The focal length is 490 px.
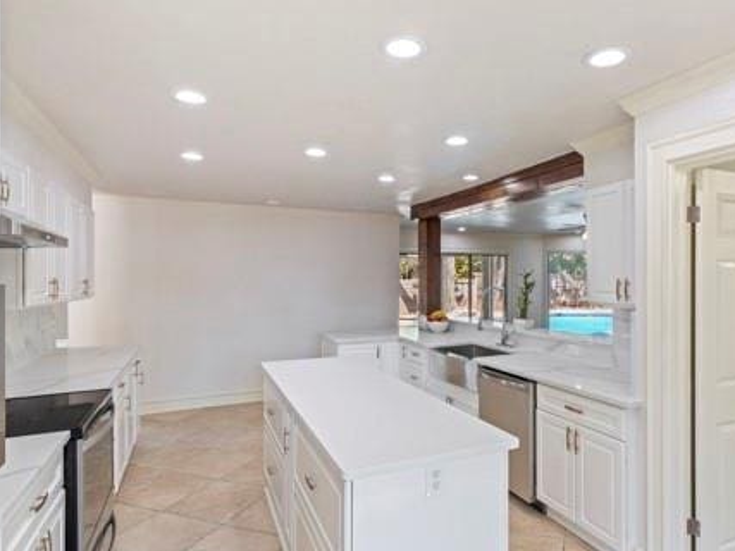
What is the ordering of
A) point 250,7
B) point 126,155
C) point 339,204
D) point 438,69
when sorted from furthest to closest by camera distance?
point 339,204, point 126,155, point 438,69, point 250,7

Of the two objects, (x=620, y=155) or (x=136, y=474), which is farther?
(x=136, y=474)

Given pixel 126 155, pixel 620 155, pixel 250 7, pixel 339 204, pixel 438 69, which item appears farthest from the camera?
pixel 339 204

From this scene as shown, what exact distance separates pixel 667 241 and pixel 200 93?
233 cm

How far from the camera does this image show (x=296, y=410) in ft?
7.22

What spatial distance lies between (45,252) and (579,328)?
5.07 metres

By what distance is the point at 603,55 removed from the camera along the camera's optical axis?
6.06ft

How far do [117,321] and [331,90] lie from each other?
170 inches

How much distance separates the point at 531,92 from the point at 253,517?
300 centimetres

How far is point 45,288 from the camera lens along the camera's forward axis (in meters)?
3.15

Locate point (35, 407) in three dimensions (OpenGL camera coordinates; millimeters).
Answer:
(-1537, -617, -2464)

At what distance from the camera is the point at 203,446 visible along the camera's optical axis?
4557mm

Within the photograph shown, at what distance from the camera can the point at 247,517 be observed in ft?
10.5

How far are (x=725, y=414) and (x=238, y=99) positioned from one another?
2.84 metres

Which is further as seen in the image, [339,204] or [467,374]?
[339,204]

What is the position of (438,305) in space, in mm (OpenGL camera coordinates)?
(865, -361, -5760)

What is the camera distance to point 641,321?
2.26 metres

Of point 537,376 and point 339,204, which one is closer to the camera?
point 537,376

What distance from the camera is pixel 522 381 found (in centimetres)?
308

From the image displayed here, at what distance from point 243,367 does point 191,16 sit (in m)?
4.82

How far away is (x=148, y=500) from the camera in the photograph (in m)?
3.52

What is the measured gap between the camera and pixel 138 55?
2046mm

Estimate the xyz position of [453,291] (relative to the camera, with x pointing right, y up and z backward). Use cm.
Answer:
(176, -33, -963)
